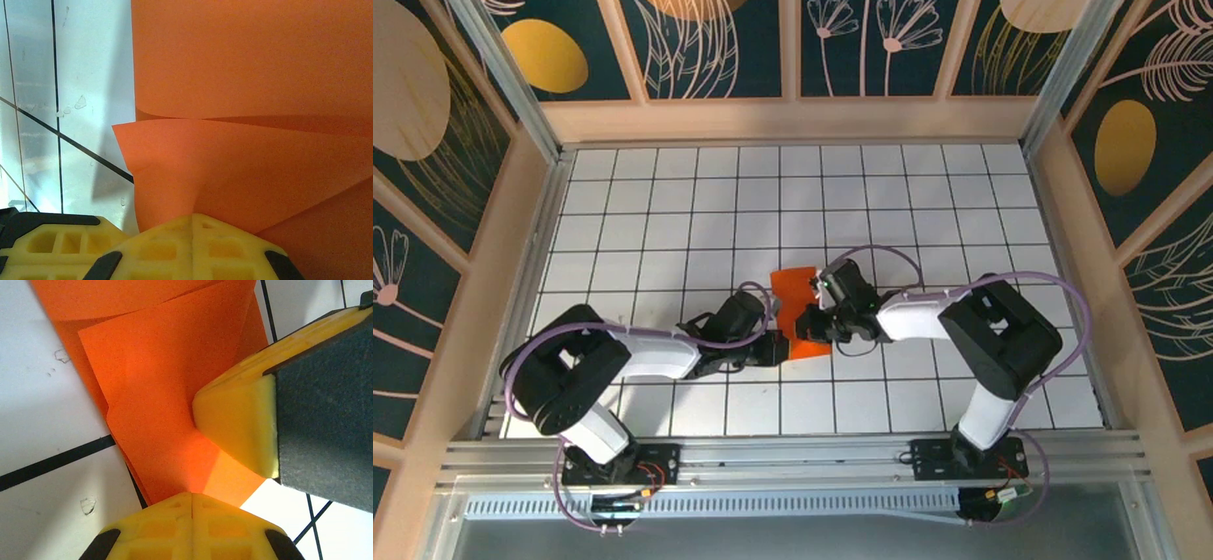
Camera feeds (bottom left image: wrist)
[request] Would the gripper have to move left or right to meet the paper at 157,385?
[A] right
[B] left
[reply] B
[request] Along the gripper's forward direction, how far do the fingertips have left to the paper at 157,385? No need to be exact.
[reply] 15 millimetres
